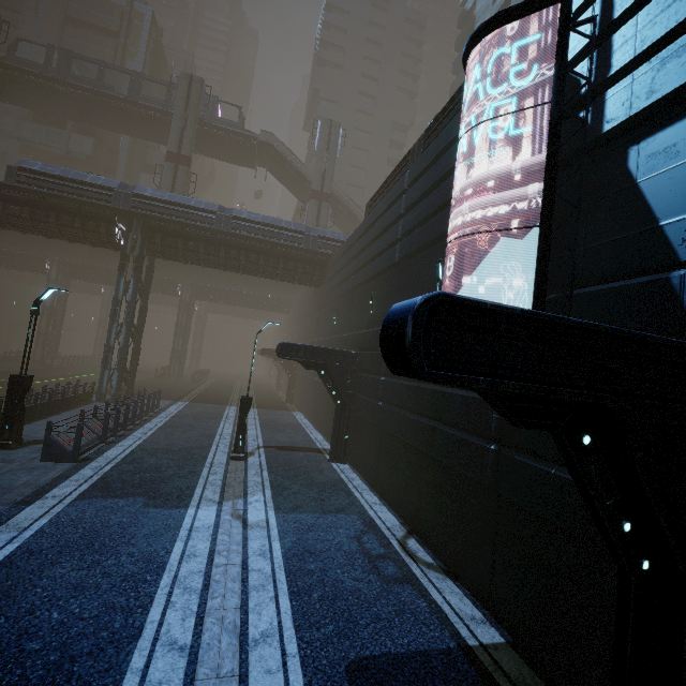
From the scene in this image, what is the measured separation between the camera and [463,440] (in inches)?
296

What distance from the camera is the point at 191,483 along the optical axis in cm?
1069

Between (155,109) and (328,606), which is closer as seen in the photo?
(328,606)

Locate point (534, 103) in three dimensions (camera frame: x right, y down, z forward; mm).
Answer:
(4005, -5015, 7180)

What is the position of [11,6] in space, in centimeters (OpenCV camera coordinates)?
(-4292, -4347, 4438)

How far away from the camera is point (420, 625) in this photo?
5.91 metres

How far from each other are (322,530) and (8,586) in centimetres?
595

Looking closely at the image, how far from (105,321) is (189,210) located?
3998 centimetres

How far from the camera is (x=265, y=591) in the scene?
626cm

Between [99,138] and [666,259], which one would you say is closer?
[666,259]

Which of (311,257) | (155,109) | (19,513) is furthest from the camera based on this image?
(155,109)

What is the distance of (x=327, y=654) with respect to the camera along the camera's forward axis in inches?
200

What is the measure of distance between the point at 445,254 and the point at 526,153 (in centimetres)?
316

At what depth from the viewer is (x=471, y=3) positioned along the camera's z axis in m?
39.6

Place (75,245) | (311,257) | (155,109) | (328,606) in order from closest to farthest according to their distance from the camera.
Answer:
(328,606) → (311,257) → (75,245) → (155,109)

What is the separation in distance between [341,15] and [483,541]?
72614mm

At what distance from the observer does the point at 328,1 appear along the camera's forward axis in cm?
5278

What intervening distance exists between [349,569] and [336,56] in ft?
220

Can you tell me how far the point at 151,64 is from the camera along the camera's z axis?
47812 mm

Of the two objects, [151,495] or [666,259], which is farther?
[151,495]

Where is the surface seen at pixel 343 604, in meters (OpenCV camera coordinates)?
(0.01, 4.71, 6.19)

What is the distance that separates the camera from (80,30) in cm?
4272

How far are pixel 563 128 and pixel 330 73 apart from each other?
197 feet
